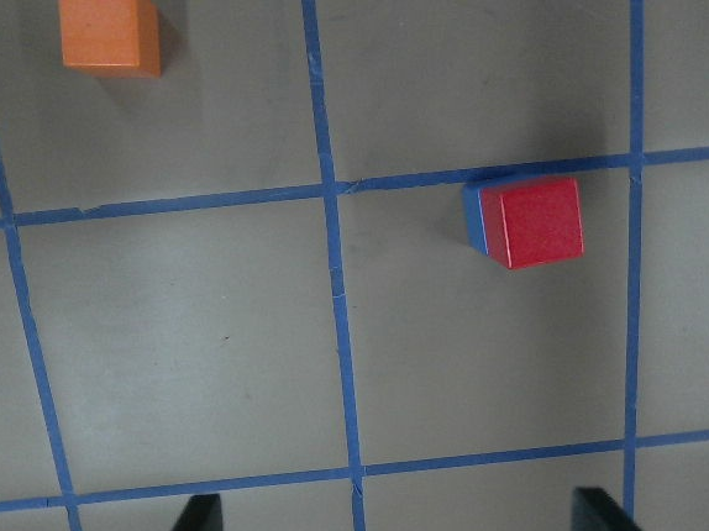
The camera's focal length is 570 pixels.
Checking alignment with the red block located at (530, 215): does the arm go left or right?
right
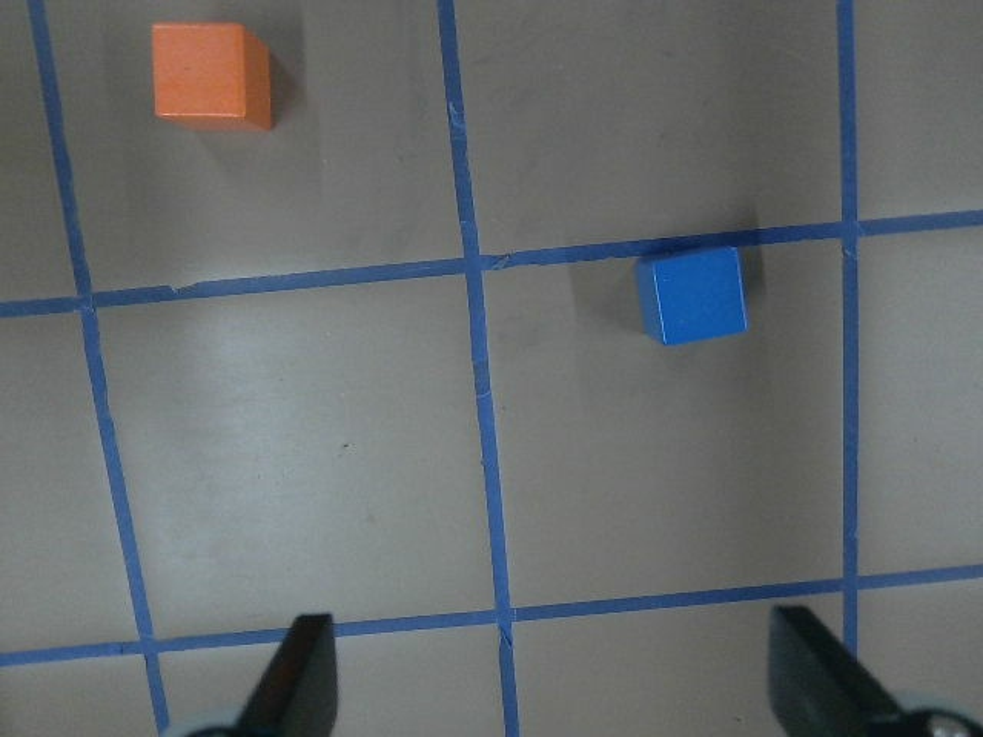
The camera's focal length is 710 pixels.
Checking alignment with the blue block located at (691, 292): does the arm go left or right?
right
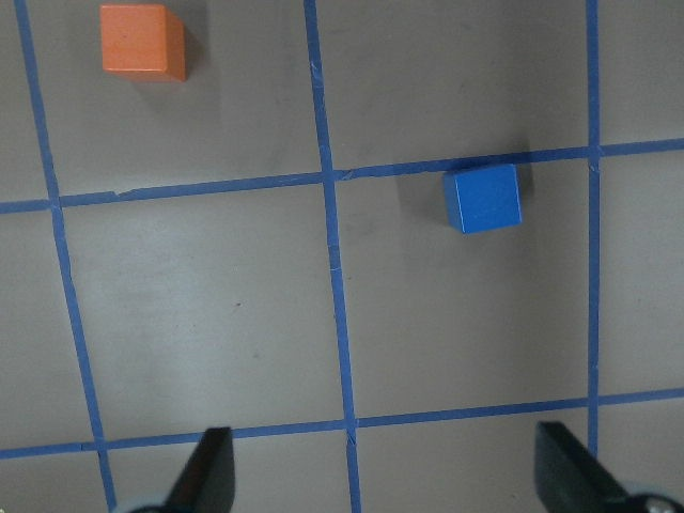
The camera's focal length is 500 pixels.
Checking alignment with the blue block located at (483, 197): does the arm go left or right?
right
